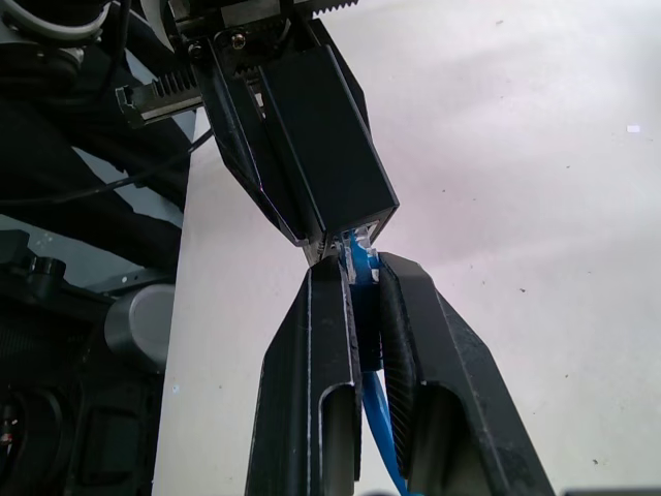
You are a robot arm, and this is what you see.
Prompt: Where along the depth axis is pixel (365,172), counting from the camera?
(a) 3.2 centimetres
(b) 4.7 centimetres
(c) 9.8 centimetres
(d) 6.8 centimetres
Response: (c) 9.8 centimetres

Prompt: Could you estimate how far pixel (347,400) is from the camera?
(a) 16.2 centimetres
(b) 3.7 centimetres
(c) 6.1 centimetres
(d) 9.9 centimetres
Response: (c) 6.1 centimetres

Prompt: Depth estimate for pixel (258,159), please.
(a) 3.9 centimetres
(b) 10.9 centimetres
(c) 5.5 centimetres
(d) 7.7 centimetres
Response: (b) 10.9 centimetres

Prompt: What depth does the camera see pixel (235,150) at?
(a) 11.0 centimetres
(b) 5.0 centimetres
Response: (a) 11.0 centimetres

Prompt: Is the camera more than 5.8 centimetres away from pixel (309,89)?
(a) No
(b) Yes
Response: (b) Yes

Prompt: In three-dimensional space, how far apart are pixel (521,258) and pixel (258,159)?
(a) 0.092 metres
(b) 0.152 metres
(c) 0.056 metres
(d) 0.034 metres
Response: (b) 0.152 metres

